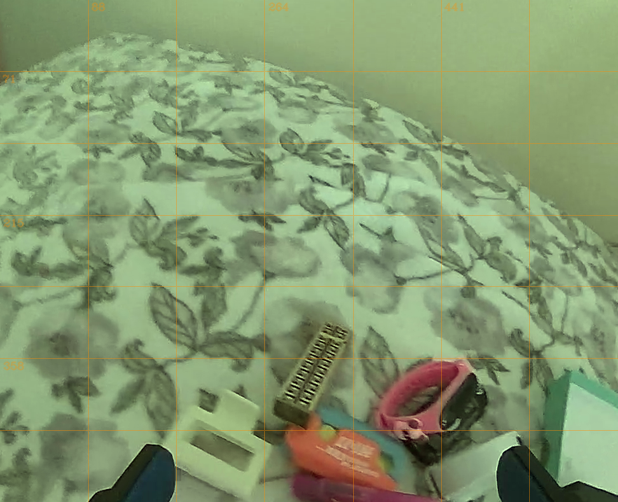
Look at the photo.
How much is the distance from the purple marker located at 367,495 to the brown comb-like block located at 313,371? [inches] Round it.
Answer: 3 in or so.
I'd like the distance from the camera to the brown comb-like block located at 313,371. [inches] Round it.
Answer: Looks like 8 in.
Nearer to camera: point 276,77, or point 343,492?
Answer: Point 343,492 is closer.
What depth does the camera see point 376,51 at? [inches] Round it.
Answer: It's roughly 20 in from the lens.
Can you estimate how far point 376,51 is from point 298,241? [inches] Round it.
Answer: The distance is about 14 in.
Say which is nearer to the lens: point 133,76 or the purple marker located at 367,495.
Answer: The purple marker located at 367,495 sits closer.
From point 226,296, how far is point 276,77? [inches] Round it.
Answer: About 15 in.
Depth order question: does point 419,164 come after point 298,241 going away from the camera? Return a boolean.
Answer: true
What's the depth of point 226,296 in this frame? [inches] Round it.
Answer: Close to 11 in.
